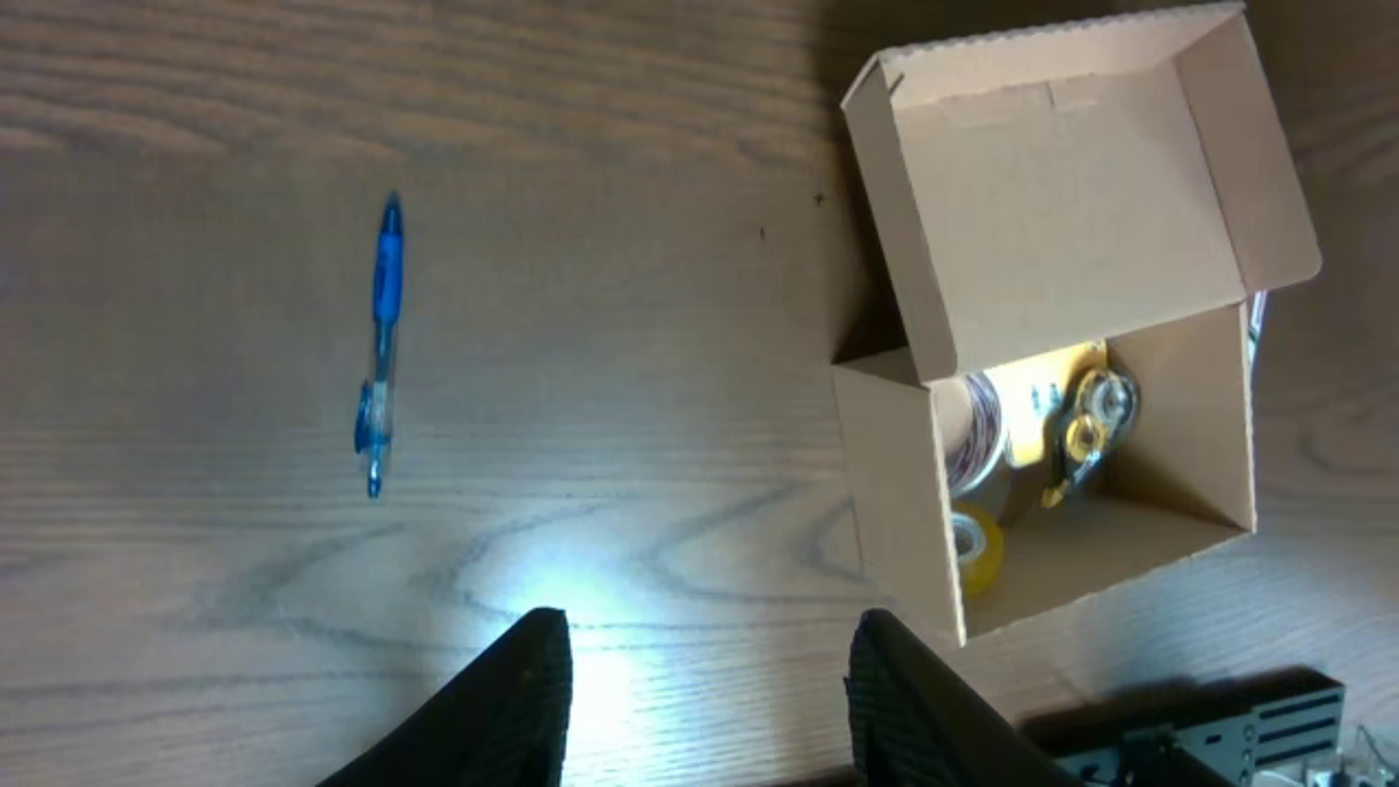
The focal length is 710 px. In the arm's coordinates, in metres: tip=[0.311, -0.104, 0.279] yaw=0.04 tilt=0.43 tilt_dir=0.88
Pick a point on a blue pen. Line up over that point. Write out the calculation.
Blue pen: at (372, 425)
Where the gripper would land: (539, 384)
Offset right in the image ≈ -0.081 m
Offset up in the image ≈ -0.017 m
Image right, in the arm's axes = (cos(yaw), sin(yaw)) = (cos(0.04), sin(0.04)) = (0.999, 0.040)
Image up, in the arm's axes = (-sin(yaw), cos(yaw)) = (-0.040, 0.999)
Move = offset right × image right + offset up × image up = -0.081 × (0.999, 0.040) + (-0.017) × (-0.040, 0.999) = (-0.080, -0.020) m
Goal = tip + move = (0.311, -0.104) + (-0.080, -0.020) = (0.231, -0.124) m
Length of the move = √((-0.080)² + (-0.020)²) = 0.082 m
Lined up before moving (within 0.02 m)? 0.082 ≥ 0.02, so no
